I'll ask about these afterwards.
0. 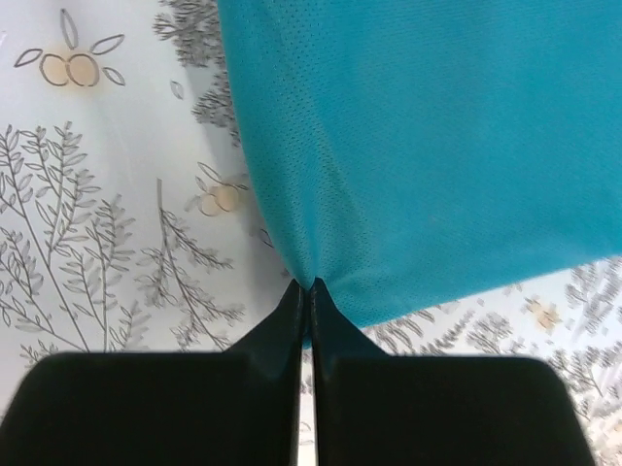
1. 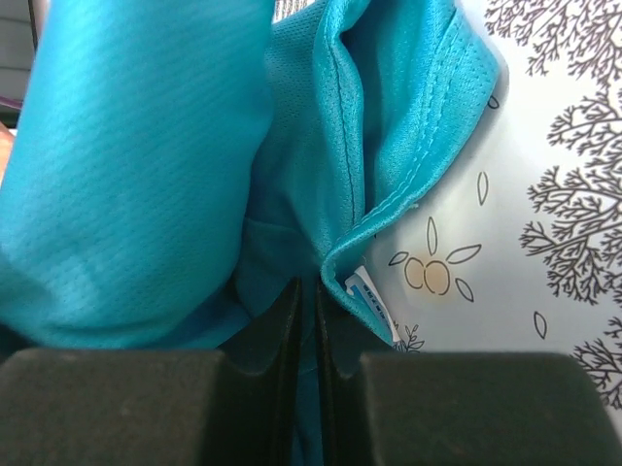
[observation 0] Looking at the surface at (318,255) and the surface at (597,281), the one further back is the surface at (597,281).
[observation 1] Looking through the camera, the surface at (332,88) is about 105 mm away.
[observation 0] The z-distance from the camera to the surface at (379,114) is 140 mm.
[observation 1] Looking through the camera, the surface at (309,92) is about 115 mm away.
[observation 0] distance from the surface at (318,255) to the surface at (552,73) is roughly 115 mm
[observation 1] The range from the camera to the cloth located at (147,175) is 74 mm.
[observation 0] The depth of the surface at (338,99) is 134 mm.
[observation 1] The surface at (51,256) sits 68 mm from the camera.
